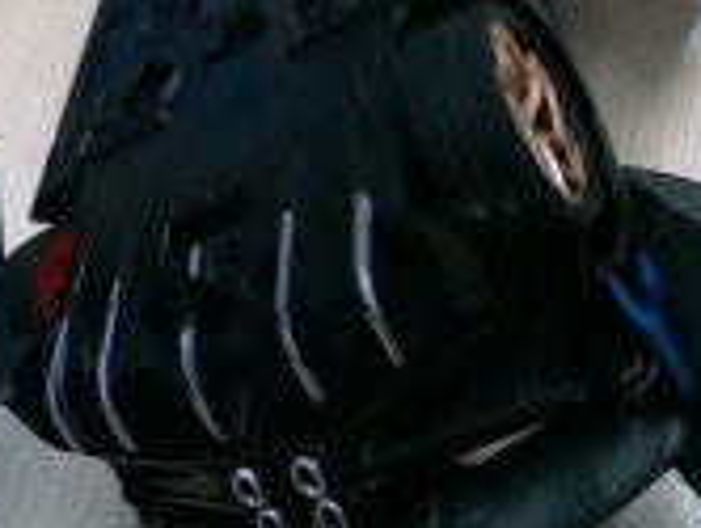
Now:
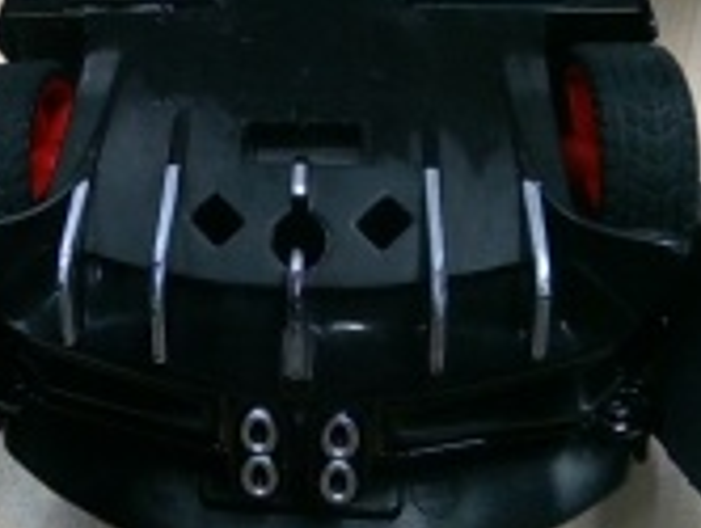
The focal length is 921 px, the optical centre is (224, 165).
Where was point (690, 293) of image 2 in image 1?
on the gripper
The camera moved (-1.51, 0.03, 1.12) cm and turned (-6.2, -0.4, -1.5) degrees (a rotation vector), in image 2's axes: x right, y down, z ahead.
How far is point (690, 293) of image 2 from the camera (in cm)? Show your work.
In image 1: it moves with the camera, so can't triangulate
Depth by eye ≈ 8.0 cm
